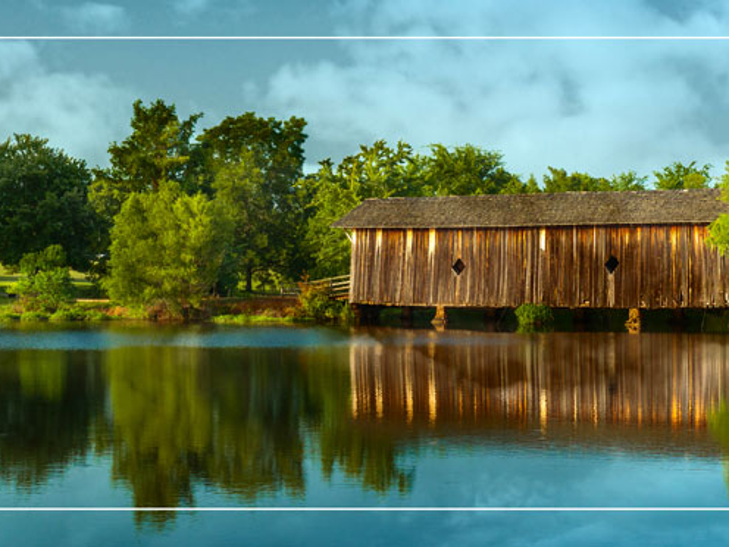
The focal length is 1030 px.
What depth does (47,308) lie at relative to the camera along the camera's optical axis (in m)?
43.6

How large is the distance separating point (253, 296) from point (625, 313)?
68.1 ft

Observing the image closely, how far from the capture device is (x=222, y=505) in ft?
32.8

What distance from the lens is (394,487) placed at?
10519mm

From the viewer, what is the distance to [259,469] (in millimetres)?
11537

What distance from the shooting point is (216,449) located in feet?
42.1

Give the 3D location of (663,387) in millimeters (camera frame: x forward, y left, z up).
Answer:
(18356, -5441, -2077)

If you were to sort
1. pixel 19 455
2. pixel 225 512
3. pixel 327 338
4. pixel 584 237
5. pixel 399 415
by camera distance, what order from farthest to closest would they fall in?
pixel 584 237, pixel 327 338, pixel 399 415, pixel 19 455, pixel 225 512

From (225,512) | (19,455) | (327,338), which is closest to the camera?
(225,512)

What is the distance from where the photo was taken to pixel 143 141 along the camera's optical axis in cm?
5600

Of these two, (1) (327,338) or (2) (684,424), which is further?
(1) (327,338)

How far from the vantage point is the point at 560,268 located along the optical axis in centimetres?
3894

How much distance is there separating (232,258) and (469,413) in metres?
33.1

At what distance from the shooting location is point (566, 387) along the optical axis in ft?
60.7

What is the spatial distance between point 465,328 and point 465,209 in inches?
257

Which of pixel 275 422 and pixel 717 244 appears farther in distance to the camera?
pixel 717 244

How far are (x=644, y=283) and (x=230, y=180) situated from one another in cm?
2432

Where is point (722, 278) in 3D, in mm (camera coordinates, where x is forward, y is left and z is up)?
(36319, -12944, -186)

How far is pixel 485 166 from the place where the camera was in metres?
59.7

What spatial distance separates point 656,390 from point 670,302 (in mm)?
20134

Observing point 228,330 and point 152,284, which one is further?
point 152,284

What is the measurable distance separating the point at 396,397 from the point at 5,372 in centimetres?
945

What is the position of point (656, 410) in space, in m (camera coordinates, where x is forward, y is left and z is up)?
(15.37, -4.44, -2.10)
